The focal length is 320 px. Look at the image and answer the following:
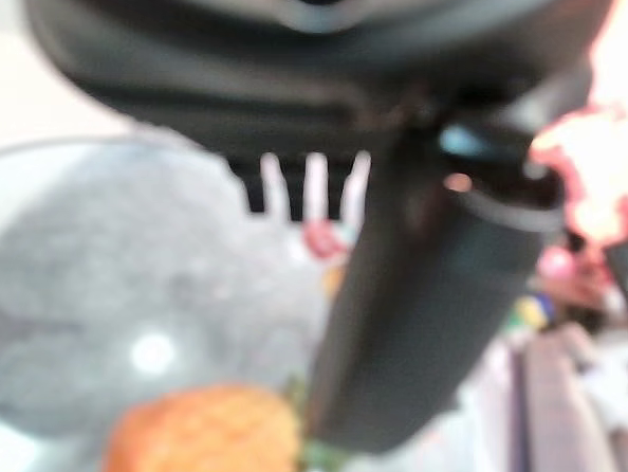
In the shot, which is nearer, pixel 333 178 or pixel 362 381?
pixel 362 381

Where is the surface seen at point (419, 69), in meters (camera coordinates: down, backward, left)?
(-0.022, -0.044, -0.014)

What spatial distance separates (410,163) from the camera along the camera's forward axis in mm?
56

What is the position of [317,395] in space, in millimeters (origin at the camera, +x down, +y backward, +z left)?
(44, -87, -1)

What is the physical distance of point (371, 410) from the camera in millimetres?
76

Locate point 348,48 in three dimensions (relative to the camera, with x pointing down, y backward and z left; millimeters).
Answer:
(-23, -41, -4)

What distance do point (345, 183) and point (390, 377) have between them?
3.65 inches

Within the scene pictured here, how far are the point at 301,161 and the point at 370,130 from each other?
0.067 meters

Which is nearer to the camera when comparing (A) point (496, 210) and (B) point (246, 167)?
(A) point (496, 210)

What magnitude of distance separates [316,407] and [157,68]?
86 mm

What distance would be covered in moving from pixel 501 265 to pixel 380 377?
3.6 cm

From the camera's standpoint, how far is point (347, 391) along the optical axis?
0.249ft

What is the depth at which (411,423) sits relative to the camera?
0.253 feet

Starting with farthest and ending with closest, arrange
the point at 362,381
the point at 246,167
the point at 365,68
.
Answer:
the point at 246,167 > the point at 362,381 > the point at 365,68

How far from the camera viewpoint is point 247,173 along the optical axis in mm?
121

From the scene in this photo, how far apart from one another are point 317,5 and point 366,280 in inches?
1.76

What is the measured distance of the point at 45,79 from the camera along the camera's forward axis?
1.973 ft

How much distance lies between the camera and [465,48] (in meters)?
0.041

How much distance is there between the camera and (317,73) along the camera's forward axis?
44mm

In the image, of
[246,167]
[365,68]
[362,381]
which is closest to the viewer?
[365,68]

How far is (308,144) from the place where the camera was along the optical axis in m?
0.061

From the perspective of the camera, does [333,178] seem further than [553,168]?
Yes
